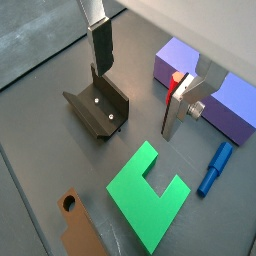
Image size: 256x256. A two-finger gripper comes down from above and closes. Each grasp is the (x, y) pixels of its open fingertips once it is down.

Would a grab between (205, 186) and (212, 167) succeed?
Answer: No

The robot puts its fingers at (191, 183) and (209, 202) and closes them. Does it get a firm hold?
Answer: No

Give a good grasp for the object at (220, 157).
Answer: [[202, 160], [224, 181]]

